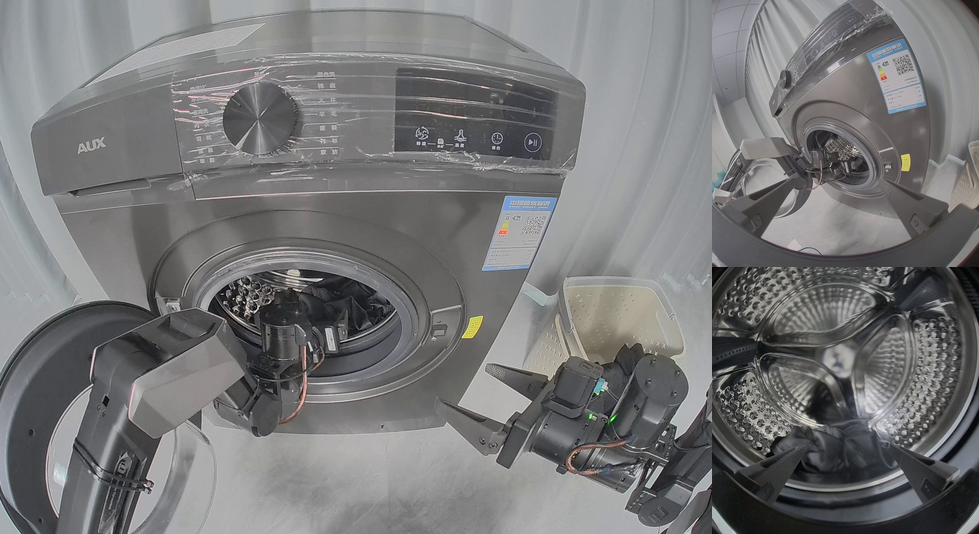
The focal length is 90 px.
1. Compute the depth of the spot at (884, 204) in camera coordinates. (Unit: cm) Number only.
32.1
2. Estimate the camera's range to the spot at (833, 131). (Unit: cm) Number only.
24.8
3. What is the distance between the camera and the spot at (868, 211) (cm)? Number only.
44.2
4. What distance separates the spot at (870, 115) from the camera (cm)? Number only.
17.6
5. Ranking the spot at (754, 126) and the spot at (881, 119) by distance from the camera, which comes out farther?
spot at (754, 126)
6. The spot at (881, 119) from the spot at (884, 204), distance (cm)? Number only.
38.6
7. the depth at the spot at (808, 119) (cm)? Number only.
28.5
